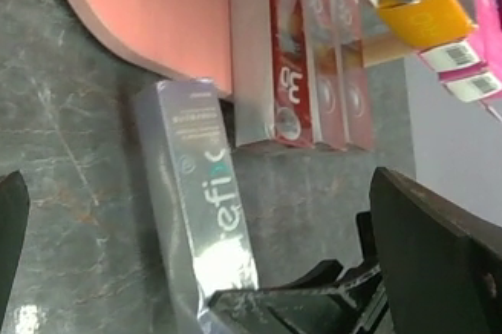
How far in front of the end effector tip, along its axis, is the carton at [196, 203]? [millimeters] 115 millimetres
